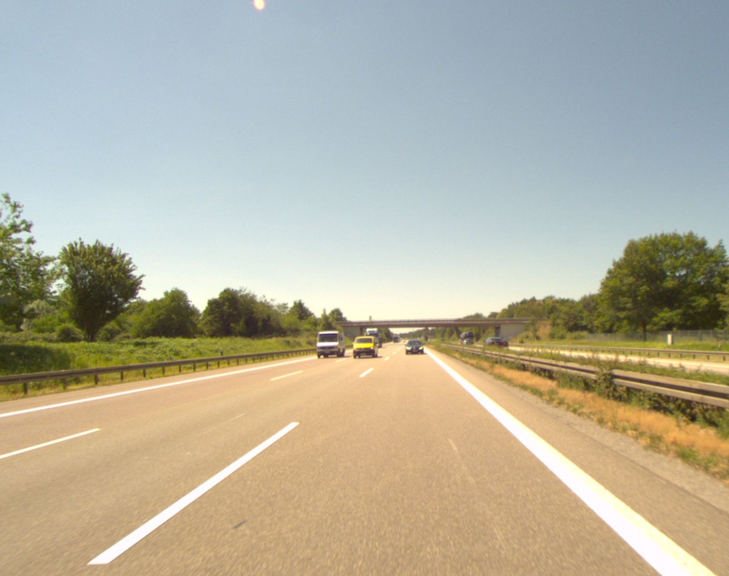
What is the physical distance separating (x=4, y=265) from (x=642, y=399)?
2734 centimetres

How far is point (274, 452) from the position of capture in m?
7.62

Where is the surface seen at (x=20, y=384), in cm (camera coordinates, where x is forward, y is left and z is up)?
(1813, 1140, -338)

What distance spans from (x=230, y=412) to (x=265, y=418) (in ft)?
5.17

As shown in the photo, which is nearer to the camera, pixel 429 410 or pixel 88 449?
pixel 88 449

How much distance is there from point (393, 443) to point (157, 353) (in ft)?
101

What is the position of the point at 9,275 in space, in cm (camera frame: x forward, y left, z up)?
(2537, 1606, 36)

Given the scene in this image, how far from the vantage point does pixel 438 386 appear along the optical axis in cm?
1649

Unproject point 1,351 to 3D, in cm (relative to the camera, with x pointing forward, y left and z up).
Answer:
(2403, 1579, -299)

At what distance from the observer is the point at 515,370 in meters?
20.0

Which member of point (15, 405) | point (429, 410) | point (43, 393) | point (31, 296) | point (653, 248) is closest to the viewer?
point (429, 410)

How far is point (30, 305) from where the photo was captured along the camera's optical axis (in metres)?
25.5

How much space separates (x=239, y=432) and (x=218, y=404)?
486 cm

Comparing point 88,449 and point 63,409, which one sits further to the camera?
point 63,409

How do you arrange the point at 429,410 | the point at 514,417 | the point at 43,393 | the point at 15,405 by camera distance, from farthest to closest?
the point at 43,393 > the point at 15,405 > the point at 429,410 > the point at 514,417

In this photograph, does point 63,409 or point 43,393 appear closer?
point 63,409

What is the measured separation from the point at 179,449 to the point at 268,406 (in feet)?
15.6

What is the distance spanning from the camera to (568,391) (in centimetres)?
1251

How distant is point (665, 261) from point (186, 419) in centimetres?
7848

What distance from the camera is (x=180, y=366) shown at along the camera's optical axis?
34.3 m

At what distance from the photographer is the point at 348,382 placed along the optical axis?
19206 millimetres

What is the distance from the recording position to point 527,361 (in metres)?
18.1

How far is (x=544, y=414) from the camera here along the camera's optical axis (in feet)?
33.2
